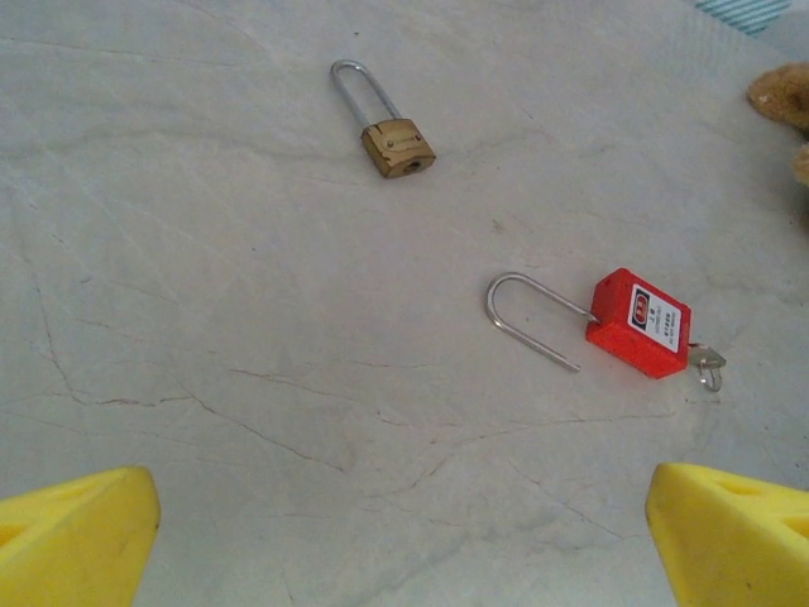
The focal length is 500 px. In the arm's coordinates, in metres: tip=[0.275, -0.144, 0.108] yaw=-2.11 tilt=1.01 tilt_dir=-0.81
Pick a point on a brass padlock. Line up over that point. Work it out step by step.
Brass padlock: pixel (397, 143)
Where the gripper would land: (294, 530)
Error right in the image: about 0.030 m
Error up in the image: about 0.172 m
Image right, in the arm's axes = (cos(yaw), sin(yaw)) = (cos(-2.11), sin(-2.11)) = (-0.513, -0.858)
Image up, in the arm's axes = (-sin(yaw), cos(yaw)) = (0.858, -0.513)
Move = error right * image right + error up * image up = 0.030 * (-0.513, -0.858) + 0.172 * (0.858, -0.513) = (0.132, -0.114) m
Target = tip + move = (0.275, -0.144) + (0.132, -0.114) = (0.407, -0.258) m
Length of the move = sqrt(0.132^2 + (-0.114)^2) = 0.174 m
Lined up before moving (within 0.02 m)? 0.174 >= 0.02, so no
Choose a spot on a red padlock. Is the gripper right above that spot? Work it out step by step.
Red padlock: pixel (638, 323)
Where the gripper would land: (294, 530)
Error right in the image: about 0.152 m
Error up in the image: about 0.092 m
Image right, in the arm's axes = (cos(yaw), sin(yaw)) = (cos(-2.11), sin(-2.11)) = (-0.513, -0.858)
Image up, in the arm's axes = (-sin(yaw), cos(yaw)) = (0.858, -0.513)
Move = error right * image right + error up * image up = 0.152 * (-0.513, -0.858) + 0.092 * (0.858, -0.513) = (0.001, -0.178) m
Target = tip + move = (0.275, -0.144) + (0.001, -0.178) = (0.276, -0.322) m
Length of the move = sqrt(0.001^2 + (-0.178)^2) = 0.178 m
Lined up (within 0.02 m)? 0.178 >= 0.02, so no
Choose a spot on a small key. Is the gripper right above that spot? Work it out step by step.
Small key: pixel (708, 368)
Where the gripper would land: (294, 530)
Error right in the image: about 0.216 m
Error up in the image: about 0.083 m
Image right, in the arm's axes = (cos(yaw), sin(yaw)) = (cos(-2.11), sin(-2.11)) = (-0.513, -0.858)
Image up, in the arm's axes = (-sin(yaw), cos(yaw)) = (0.858, -0.513)
Move = error right * image right + error up * image up = 0.216 * (-0.513, -0.858) + 0.083 * (0.858, -0.513) = (-0.040, -0.228) m
Target = tip + move = (0.275, -0.144) + (-0.040, -0.228) = (0.235, -0.372) m
Length of the move = sqrt((-0.040)^2 + (-0.228)^2) = 0.231 m
Lined up (within 0.02 m)? 0.231 >= 0.02, so no
